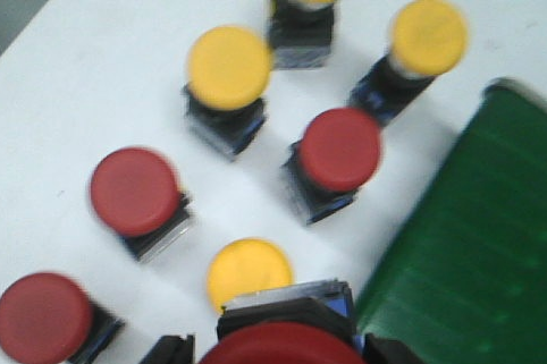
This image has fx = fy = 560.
**check: width of the yellow button located at (x=229, y=59) < 2.7in? Answer yes or no.**
Yes

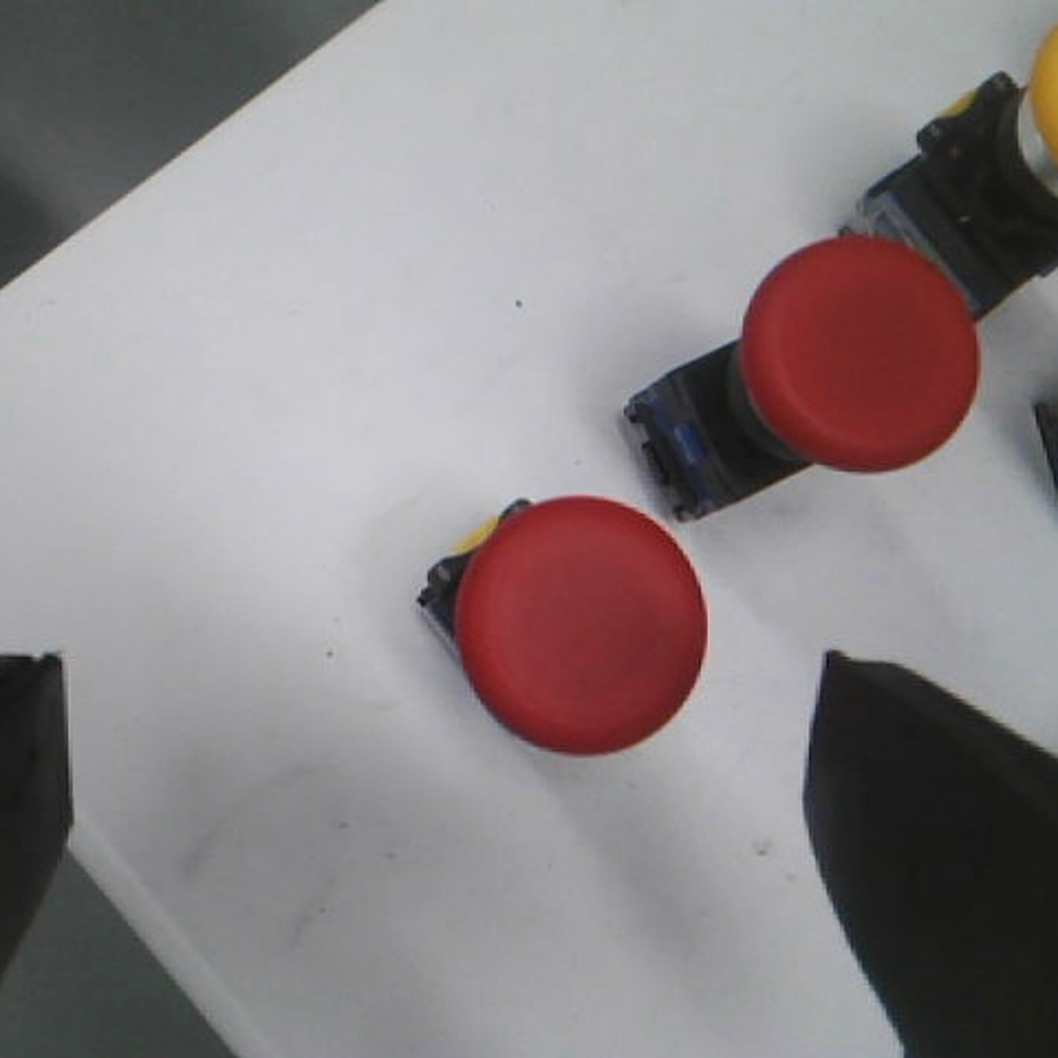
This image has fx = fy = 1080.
**check: width of the red button located at (x=580, y=605) < 0.6in? Answer yes or no.**
No

